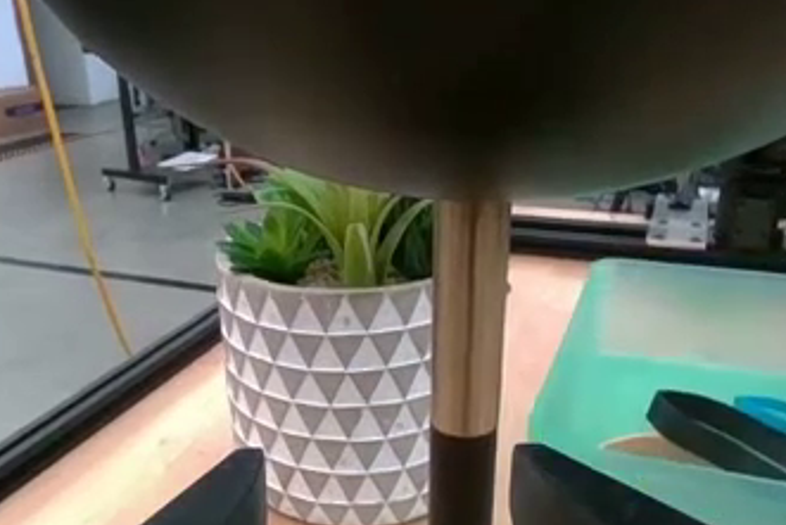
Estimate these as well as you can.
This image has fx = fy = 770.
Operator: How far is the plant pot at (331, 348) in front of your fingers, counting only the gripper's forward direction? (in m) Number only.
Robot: 0.228
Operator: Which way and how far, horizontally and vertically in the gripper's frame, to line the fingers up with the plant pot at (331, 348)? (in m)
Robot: left 0.003 and down 0.069
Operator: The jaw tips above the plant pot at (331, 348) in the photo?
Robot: no
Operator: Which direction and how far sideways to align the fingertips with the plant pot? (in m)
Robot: left 0.003
